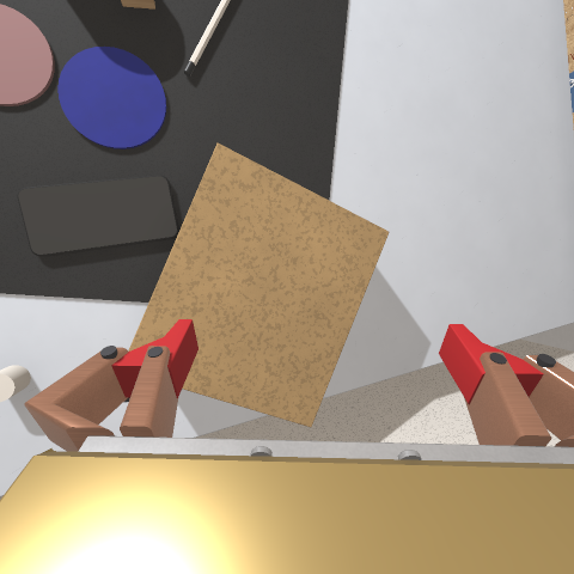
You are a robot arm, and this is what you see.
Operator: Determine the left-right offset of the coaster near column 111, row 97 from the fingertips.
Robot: That's 20.3 cm left.
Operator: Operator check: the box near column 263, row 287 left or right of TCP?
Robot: For the box near column 263, row 287, it's left.
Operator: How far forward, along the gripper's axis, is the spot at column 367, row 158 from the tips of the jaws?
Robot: The spot at column 367, row 158 is 33.1 cm ahead.
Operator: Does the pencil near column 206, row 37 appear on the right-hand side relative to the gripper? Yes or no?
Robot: no
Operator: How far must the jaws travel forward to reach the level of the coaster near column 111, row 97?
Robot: Approximately 27.4 cm.
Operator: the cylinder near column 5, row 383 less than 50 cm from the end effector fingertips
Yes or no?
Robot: yes
